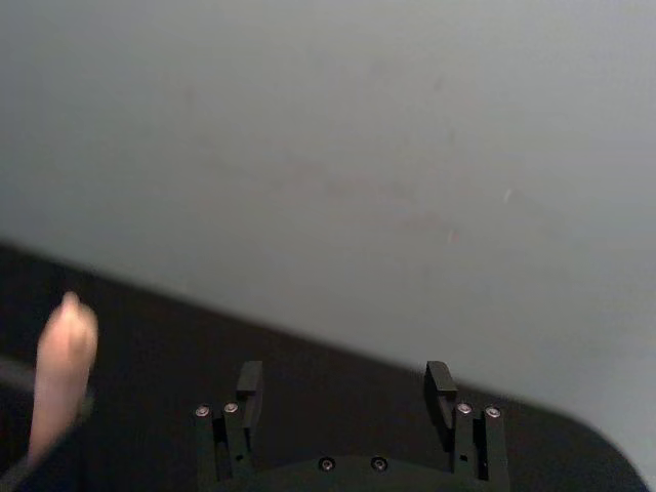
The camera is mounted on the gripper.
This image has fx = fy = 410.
Input: For this image, is the surface at column 124, row 376 less than 20 inches away from the camera? Answer in JSON.
Output: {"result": true}
Input: The surface at column 118, row 350 or the surface at column 65, row 128, farther from camera? Answer in JSON.
Output: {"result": "surface at column 65, row 128"}
Input: Find the depth of the surface at column 597, row 257. [inches] Answer in JSON.
Output: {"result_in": 15.0}
Input: how far away is the surface at column 118, row 350 from the surface at column 65, row 128
[inches] Answer in JSON.
Output: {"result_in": 9.5}
Input: Estimate the real-world distance between the surface at column 612, row 337 and the surface at column 597, row 257. [inches] Answer in JSON.
Output: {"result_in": 3.6}
Input: Tell me how far into the scene the surface at column 632, row 429 sits, measured from the camera. [inches] Answer in JSON.
Output: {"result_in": 17.3}
Input: What depth does the camera see the surface at column 147, row 190 at, in inches? Answer in JSON.
Output: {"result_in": 16.7}
